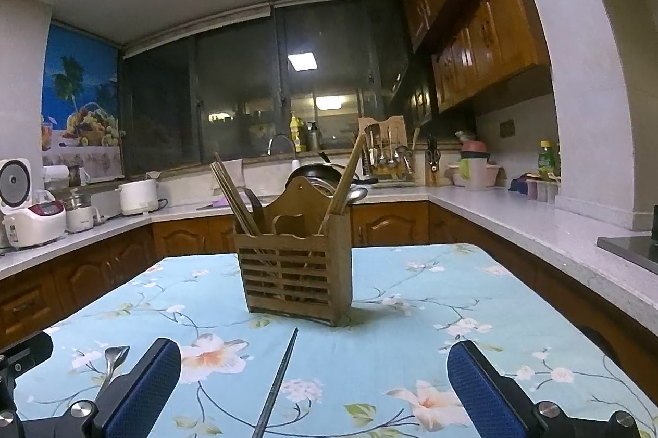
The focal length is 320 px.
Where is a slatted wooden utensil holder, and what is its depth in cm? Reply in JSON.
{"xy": [292, 275], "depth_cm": 41.0}
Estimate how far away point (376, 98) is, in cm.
193.9
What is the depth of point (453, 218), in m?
1.02
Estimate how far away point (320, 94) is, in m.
1.98
